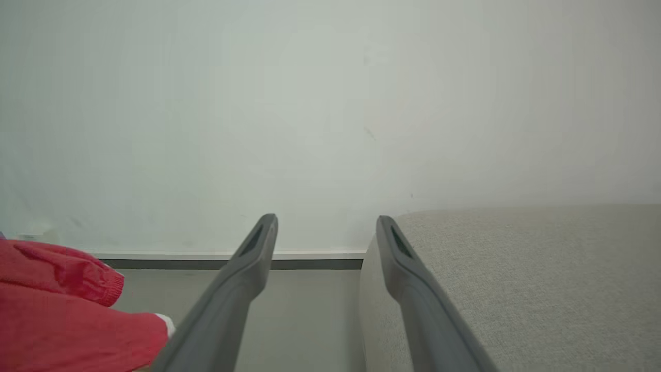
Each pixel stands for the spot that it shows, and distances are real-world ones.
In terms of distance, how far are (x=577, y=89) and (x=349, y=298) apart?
771mm

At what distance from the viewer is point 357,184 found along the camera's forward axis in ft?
2.254

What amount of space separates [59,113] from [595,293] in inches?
42.64

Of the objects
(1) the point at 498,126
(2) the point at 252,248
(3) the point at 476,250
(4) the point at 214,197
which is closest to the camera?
(2) the point at 252,248

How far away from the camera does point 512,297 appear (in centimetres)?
26.2

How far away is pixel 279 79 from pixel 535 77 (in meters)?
0.588

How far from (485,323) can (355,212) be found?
498 millimetres

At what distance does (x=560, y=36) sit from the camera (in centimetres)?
51.7

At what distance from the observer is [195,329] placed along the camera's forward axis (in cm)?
6.1

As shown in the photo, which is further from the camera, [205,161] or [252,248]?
[205,161]

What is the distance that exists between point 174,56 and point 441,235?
667 millimetres

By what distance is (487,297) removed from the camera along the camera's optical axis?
0.886 feet

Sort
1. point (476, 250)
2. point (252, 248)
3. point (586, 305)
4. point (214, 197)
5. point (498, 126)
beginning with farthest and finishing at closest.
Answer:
point (214, 197) → point (498, 126) → point (476, 250) → point (586, 305) → point (252, 248)

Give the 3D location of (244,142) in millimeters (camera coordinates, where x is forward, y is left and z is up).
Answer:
(639, 215, 161)

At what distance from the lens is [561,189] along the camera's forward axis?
2.237 ft

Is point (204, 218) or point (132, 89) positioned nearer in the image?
point (132, 89)

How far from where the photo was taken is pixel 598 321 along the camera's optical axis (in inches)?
8.75

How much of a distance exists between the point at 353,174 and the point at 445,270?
15.85 inches

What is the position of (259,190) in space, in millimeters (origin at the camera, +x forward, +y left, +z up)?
(699, 194, 44)

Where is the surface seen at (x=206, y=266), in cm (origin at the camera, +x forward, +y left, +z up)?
(81.6, 40.0, -19.6)

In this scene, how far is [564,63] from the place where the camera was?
540 millimetres

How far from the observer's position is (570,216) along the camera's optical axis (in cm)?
37.7

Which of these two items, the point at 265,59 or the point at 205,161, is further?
the point at 205,161
